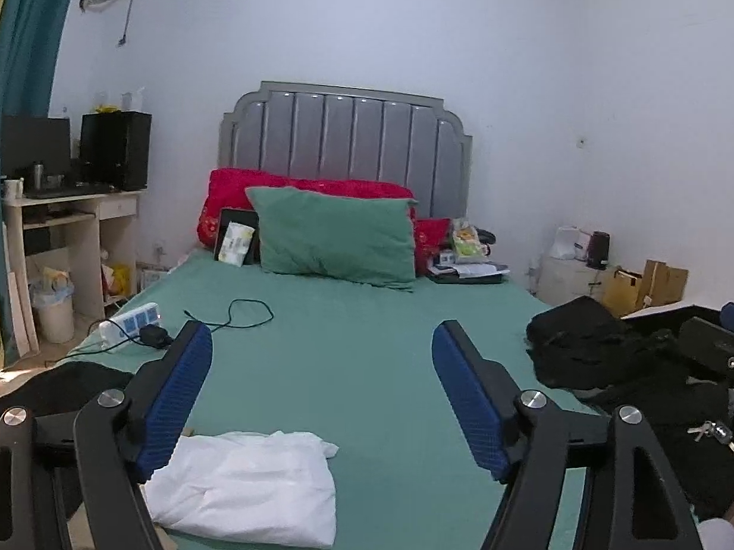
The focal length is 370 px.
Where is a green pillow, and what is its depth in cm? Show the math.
Location: (311, 233)
Endpoints: (259, 229), (414, 245)
Apparent size = √((414 − 259)² + (245 − 229)²) = 156 px
Real size ≈ 61.9 cm
Depth = focal length × real size / apparent size = 370 × 61.9 / 156 = 146.8 cm
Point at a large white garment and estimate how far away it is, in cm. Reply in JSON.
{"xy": [248, 488], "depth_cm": 36.8}
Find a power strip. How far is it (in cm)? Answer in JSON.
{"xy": [133, 319], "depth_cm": 76.7}
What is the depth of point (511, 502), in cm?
5.3
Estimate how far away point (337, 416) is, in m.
0.603
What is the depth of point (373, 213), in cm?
142.2
